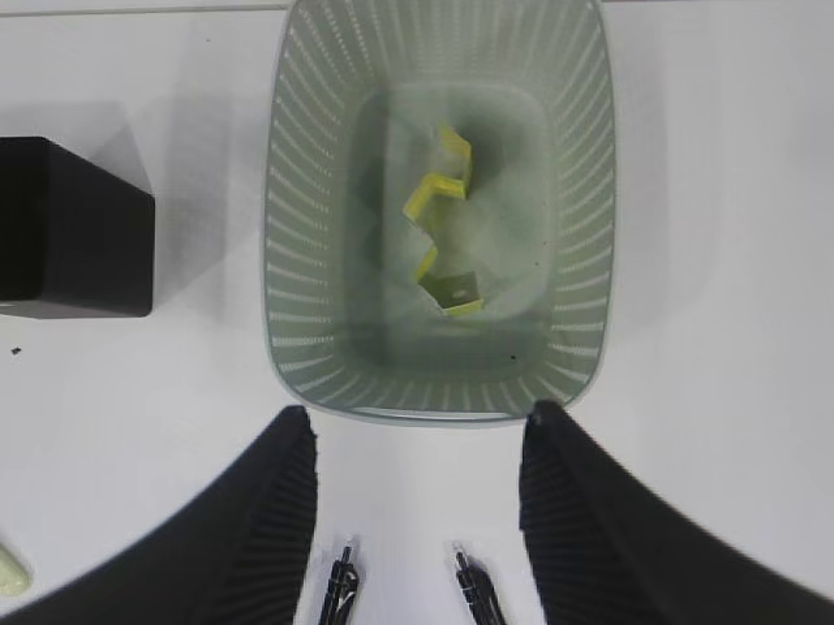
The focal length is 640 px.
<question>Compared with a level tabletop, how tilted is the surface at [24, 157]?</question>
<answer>1°</answer>
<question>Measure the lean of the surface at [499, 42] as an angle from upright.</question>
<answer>13°</answer>
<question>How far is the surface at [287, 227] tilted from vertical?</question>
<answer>8°</answer>
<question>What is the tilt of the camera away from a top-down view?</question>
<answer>6°</answer>
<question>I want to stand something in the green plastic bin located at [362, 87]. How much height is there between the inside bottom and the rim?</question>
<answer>8.6 cm</answer>
